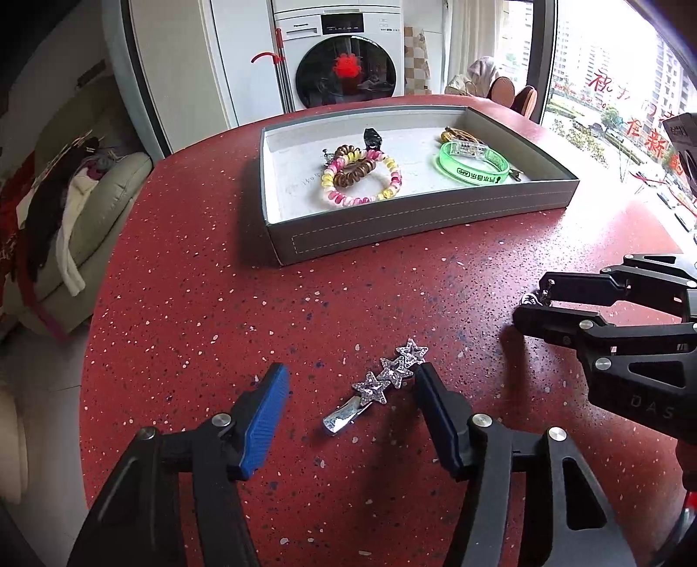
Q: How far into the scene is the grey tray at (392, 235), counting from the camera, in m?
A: Around 0.179 metres.
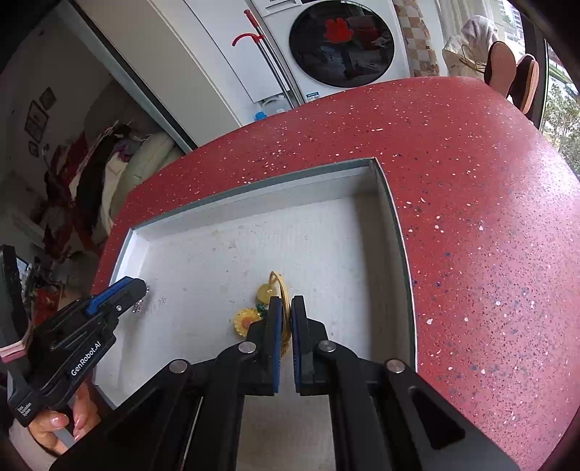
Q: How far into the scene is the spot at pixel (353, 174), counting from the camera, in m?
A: Around 0.146 metres.
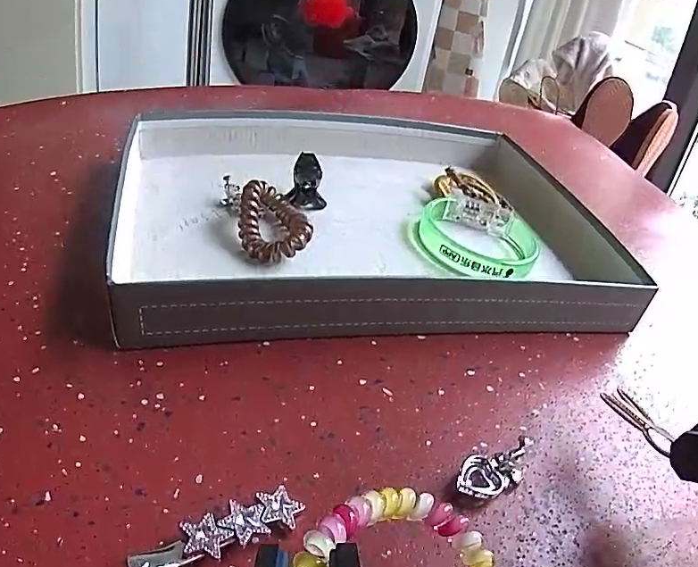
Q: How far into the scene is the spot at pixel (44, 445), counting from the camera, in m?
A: Around 0.178 metres.
